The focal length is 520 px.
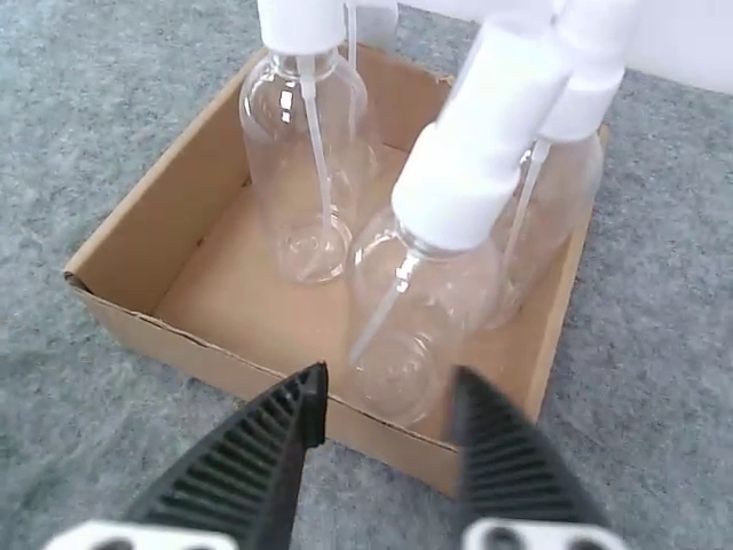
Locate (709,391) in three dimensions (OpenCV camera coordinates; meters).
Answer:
(0.151, 0.052, 0.225)

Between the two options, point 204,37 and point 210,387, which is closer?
point 210,387

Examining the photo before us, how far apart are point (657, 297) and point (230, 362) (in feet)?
0.653

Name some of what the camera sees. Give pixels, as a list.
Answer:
- capped bottle (426, 301)

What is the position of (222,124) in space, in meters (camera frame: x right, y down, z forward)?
(-0.064, -0.068, 0.238)

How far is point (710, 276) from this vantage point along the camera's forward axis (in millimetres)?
251

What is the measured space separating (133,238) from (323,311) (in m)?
0.087

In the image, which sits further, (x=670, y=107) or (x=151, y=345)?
(x=670, y=107)

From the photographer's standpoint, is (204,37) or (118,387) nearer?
(118,387)

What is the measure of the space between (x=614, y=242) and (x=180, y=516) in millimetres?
244

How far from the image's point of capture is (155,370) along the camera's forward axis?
209 millimetres

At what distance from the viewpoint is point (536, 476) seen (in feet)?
0.299

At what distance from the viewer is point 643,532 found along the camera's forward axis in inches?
7.82

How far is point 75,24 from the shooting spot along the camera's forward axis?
0.309 meters

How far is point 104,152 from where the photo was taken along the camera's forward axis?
26.2 centimetres

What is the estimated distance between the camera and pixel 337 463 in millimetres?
200

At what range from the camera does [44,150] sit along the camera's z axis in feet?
0.860

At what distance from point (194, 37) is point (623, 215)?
0.261 meters
